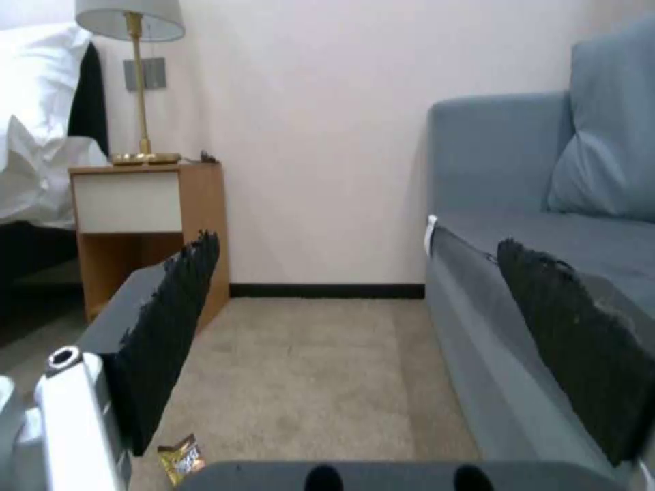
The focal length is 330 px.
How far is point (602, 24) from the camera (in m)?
1.16
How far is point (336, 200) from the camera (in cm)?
135.5
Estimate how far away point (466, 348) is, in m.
0.61
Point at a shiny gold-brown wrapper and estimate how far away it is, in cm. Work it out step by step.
Position in the image: (181, 458)
Edge pixels: (164, 467), (200, 452)
Apparent size = sqrt((200 - 164)^2 + (467 - 452)^2) = 39 px
Physical size ≈ 7.2 cm
Distance from the camera = focal length * physical size / apparent size = 330 * 7.2 / 39 = 60.9 cm
